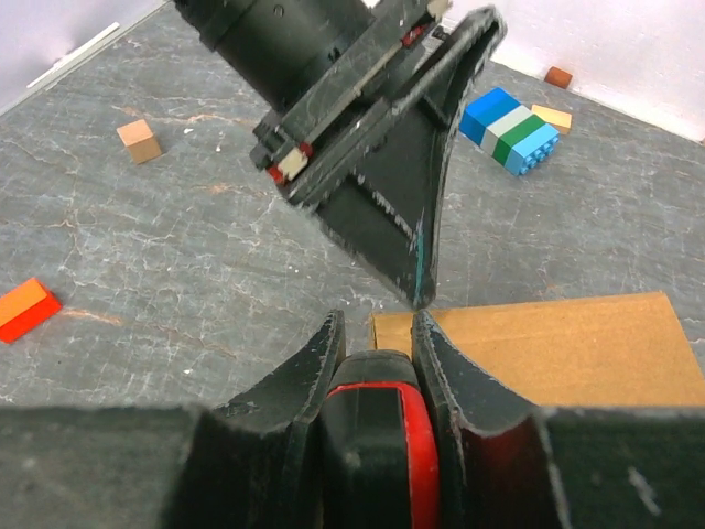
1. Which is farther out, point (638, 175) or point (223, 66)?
point (223, 66)
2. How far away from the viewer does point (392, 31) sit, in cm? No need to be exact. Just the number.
17
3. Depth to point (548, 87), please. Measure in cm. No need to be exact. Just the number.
61
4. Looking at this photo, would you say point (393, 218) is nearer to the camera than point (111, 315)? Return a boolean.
True
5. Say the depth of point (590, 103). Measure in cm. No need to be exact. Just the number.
60
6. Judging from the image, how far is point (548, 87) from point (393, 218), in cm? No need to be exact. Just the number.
53
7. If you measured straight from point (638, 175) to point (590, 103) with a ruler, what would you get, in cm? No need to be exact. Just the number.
13
